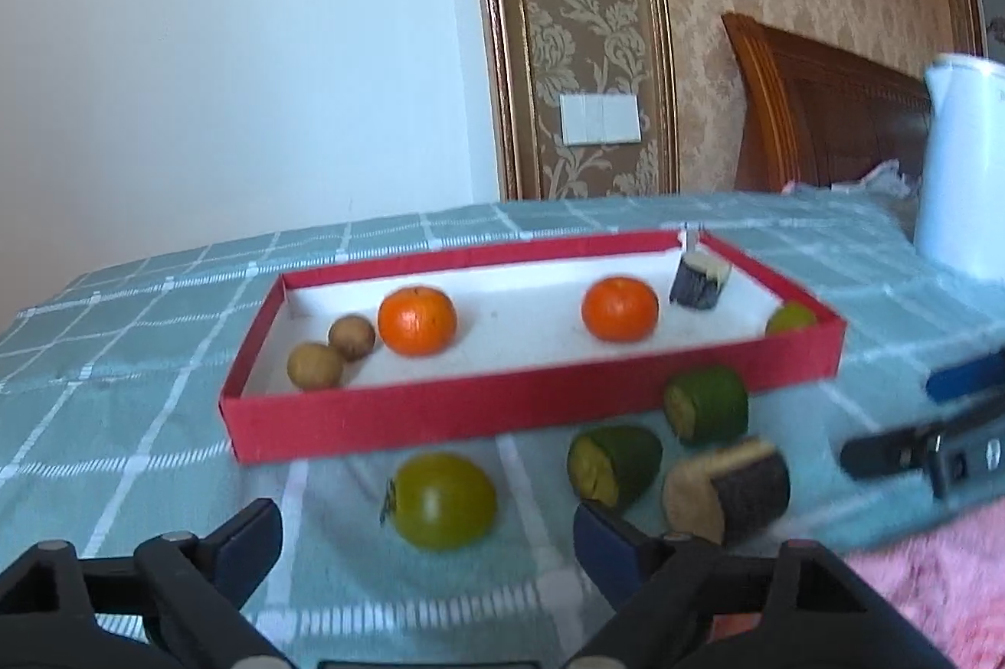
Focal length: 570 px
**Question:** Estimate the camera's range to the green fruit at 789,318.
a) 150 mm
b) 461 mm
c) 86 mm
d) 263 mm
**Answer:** d

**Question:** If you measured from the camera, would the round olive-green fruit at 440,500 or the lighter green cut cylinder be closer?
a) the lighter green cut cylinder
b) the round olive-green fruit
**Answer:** b

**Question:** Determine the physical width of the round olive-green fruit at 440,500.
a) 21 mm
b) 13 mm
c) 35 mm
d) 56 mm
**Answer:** c

